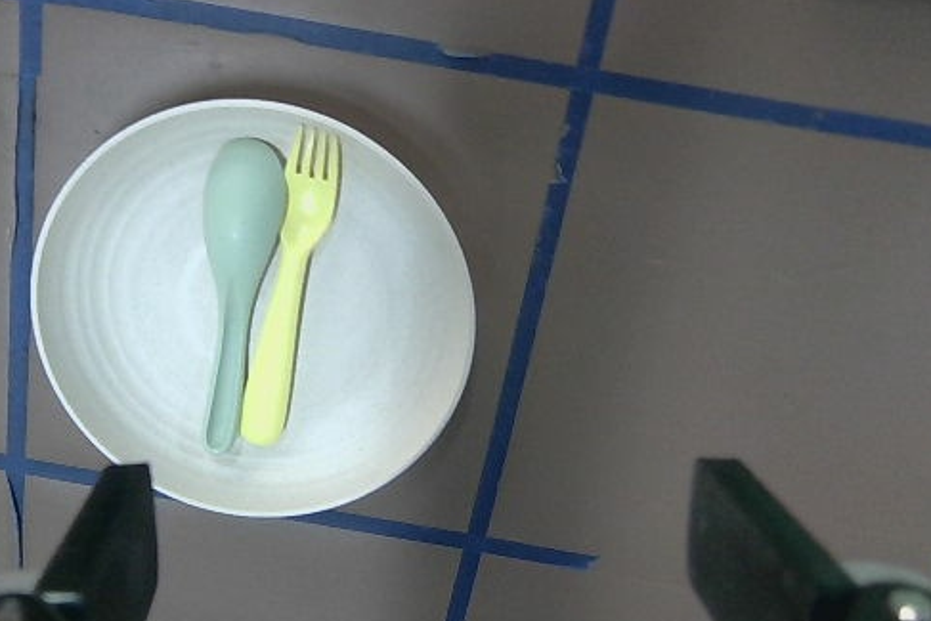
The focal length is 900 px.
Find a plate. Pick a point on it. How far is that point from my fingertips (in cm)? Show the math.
Where the fingertips would meet: pixel (420, 481), depth: about 15.9 cm
Plate: pixel (121, 285), depth: about 42.0 cm
Forward = object depth - fingertip depth = 42.0 - 15.9 = 26.1 cm
Right of the fingertips: about -12.2 cm
Down from the fingertips: about -2.9 cm
Distance = sqrt(forward^2 + right^2 + down^2) = sqrt(26.1^2 + (-12.2)^2 + (-2.9)^2) = 29.0 cm
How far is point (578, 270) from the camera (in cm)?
41.2
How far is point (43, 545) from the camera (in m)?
0.479
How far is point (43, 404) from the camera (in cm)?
45.1
